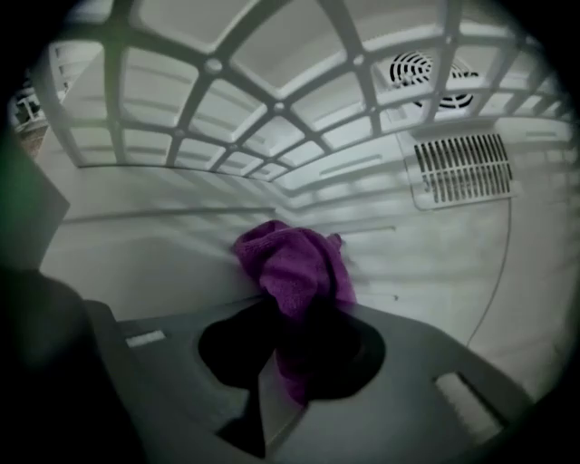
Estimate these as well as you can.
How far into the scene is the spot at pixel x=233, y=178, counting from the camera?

roughly 10.1 cm

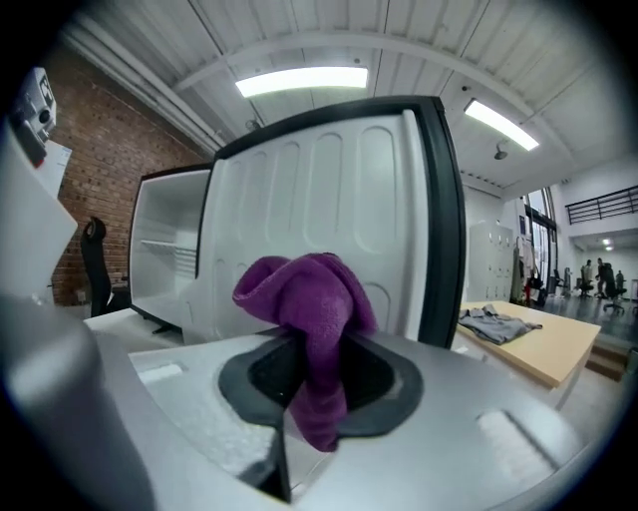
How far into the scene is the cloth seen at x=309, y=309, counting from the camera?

roughly 9.1 cm

